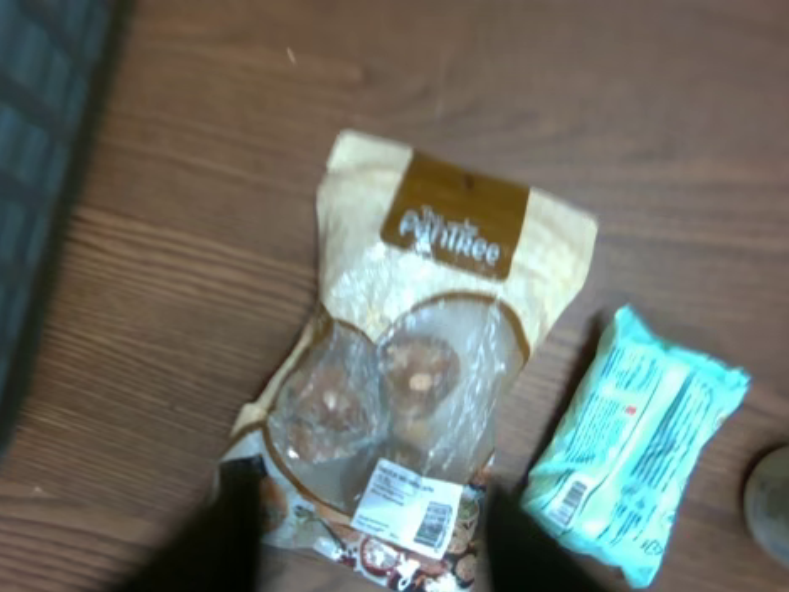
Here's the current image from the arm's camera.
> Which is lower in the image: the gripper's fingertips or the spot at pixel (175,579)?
The spot at pixel (175,579).
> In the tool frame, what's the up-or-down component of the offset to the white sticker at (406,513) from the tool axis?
Down: 5.4 inches.
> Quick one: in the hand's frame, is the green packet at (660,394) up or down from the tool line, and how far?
Down: 3.6 inches.
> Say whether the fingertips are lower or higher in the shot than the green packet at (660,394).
Lower.
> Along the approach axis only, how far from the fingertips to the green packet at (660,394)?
6.2 inches.
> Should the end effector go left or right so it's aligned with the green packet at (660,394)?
Right.
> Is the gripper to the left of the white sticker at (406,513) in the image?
Yep.
